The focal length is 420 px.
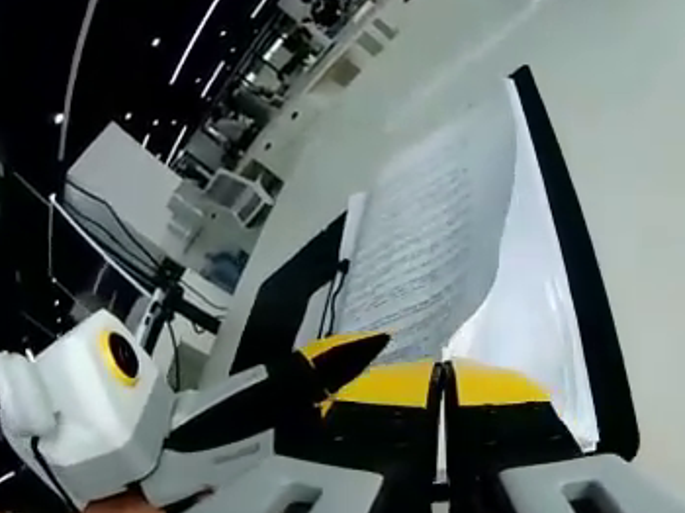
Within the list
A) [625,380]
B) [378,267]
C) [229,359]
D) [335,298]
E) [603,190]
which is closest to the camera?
[625,380]

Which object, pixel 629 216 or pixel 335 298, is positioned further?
pixel 335 298

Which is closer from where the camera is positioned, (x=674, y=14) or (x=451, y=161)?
(x=674, y=14)

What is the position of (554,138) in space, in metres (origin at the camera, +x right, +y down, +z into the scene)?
(0.131, -0.072, 0.224)

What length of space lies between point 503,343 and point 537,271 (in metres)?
0.04

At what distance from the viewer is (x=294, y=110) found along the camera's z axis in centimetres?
279.0

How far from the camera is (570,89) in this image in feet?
0.77

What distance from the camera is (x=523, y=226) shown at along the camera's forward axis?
200 mm

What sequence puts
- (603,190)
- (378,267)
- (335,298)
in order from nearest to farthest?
(603,190) → (378,267) → (335,298)

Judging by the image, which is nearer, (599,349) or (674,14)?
(599,349)

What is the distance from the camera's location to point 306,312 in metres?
0.42

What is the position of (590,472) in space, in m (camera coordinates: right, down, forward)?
(0.038, 0.039, 0.054)

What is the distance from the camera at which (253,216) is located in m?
3.50

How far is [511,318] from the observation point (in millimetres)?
170

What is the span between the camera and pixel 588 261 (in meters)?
0.16

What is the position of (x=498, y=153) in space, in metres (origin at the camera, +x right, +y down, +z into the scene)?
(0.105, -0.069, 0.260)

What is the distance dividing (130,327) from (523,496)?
32.84 inches

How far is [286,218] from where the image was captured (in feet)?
2.47

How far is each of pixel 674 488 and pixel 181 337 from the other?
225.2 cm

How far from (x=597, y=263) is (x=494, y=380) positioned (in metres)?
0.10

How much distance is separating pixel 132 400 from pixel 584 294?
0.669ft

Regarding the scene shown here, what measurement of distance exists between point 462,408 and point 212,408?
15.7 cm

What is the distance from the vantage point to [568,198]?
191 millimetres
